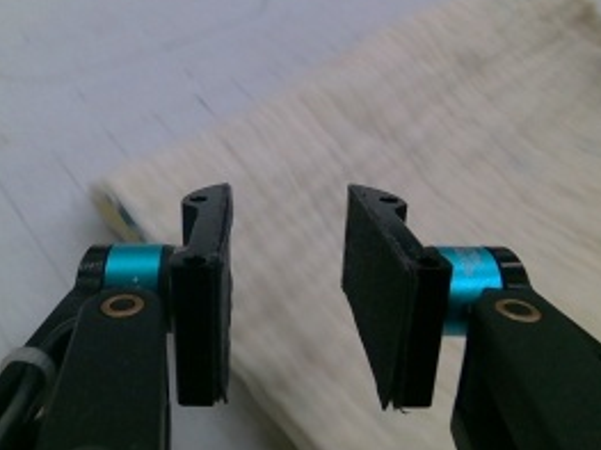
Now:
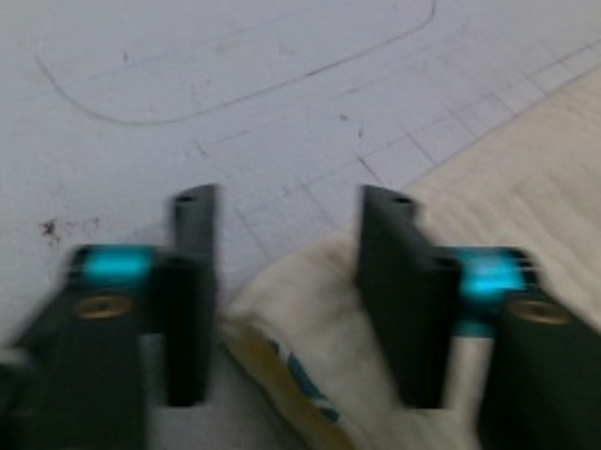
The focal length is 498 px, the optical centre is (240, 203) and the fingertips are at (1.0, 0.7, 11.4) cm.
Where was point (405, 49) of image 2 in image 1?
[239, 29]
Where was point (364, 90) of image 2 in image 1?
[204, 55]
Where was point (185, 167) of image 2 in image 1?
[70, 106]
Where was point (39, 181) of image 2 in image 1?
out of view
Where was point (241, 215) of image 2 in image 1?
[111, 135]
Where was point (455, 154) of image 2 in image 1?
[268, 93]
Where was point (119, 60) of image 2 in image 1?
[19, 38]
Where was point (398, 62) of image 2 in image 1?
[233, 38]
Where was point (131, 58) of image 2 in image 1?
[28, 36]
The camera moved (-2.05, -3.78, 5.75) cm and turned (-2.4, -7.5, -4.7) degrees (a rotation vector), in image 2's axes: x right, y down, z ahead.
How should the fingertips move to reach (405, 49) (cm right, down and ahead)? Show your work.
Same point in image 1: (239, 29)
Lens distortion: small
Corrected for the turn = (239, 29) rotated by (2.4, 7.5, 4.7) degrees = (321, 7)
Shift in x = 321 − 405 = -84 px
Pixels from centre = 321 − 240 = 81 px
Depth = (focal length × move right − pixels from centre × move ahead) / shift = (498 × (-2.05) − 81 × 5.75) / (-84) = (-1020.9 − 465.75) / (-84) = -1486.65 / (-84) = 17.7 cm
Right of the camera = (x − centre x) × depth / focal length = (405 − 240) × 17.7 / 498 = 5.9 cm
Down from the camera = (y − centre y) × depth / focal length = (49 − 203) × 17.7 / 498 = -5.5 cm
Offset = (right, down, depth) − fingertips = (5.9, -5.5, 17.7) − (1.0, 0.7, 11.4) = (4.9, -6.2, 6.3) cm
Between the fingers? no
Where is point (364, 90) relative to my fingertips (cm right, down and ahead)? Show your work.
Same point in image 1: (204, 55)
Lens distortion: small
Corrected for the turn = (204, 55) rotated by (2.4, 7.5, 4.7) degrees = (282, 32)
Shift in x = 282 − 364 = -82 px
Pixels from centre = 282 − 240 = 42 px
Depth = (focal length × move right − pixels from centre × move ahead) / shift = (498 × (-2.05) − 42 × 5.75) / (-82) = (-1020.9 − 241.5) / (-82) = -1262.4 / (-82) = 15.4 cm
Right of the camera = (x − centre x) × depth / focal length = (364 − 240) × 15.4 / 498 = 3.8 cm
Down from the camera = (y − centre y) × depth / focal length = (90 − 203) × 15.4 / 498 = -3.5 cm
Offset = (right, down, depth) − fingertips = (3.8, -3.5, 15.4) − (1.0, 0.7, 11.4) = (2.8, -4.2, 4.0) cm
Between the fingers? no
